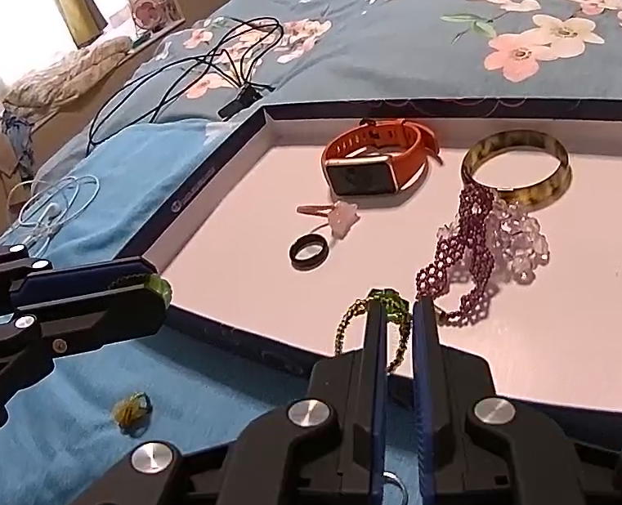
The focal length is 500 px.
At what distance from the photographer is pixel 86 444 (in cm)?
24.1

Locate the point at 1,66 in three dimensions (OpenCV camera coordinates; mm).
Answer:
(-1585, -841, 2030)

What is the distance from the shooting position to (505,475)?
6.9 centimetres

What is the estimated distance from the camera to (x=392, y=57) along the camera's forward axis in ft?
1.792

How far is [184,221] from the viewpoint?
338 millimetres

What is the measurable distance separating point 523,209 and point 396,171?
82 mm

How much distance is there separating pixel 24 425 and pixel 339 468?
0.277 metres

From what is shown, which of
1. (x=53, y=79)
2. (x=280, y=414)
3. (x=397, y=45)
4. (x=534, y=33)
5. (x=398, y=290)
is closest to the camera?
(x=280, y=414)

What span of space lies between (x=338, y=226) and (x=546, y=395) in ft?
0.497

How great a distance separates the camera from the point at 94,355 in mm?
291

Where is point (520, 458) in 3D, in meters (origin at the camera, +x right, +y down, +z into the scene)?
(0.030, 0.032, 0.067)

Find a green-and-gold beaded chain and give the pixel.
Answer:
[360,323]

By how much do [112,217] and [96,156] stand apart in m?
0.171

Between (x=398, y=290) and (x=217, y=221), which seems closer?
(x=398, y=290)

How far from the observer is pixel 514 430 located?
0.240 feet

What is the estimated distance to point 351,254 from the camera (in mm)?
270

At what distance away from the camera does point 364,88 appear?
539 millimetres

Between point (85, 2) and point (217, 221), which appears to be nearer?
point (217, 221)
